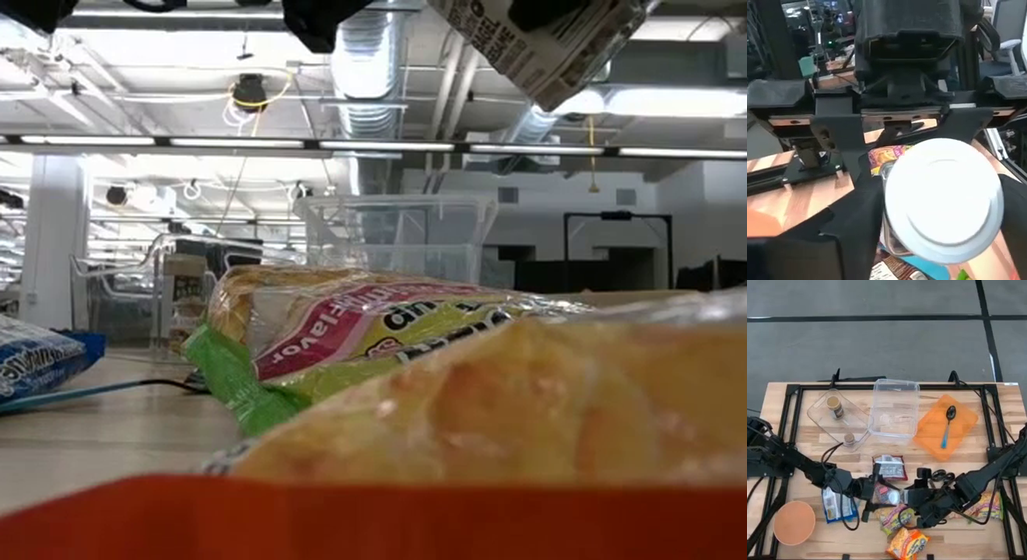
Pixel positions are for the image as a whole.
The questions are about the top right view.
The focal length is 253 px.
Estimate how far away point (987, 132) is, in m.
0.516
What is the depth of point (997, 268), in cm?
29.1
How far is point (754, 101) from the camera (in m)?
0.139
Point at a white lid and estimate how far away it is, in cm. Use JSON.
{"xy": [942, 197], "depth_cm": 9.1}
